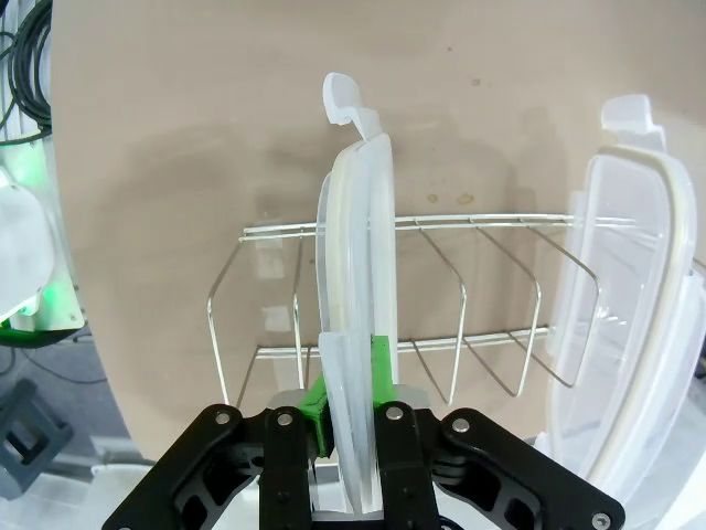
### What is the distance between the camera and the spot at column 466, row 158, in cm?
24.7 centimetres

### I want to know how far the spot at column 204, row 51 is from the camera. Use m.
0.212 metres

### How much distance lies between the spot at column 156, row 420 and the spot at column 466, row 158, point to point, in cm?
32.2 centimetres

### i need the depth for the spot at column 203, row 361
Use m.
0.286 metres

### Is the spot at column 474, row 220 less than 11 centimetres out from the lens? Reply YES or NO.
NO

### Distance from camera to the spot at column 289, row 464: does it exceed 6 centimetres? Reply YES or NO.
YES

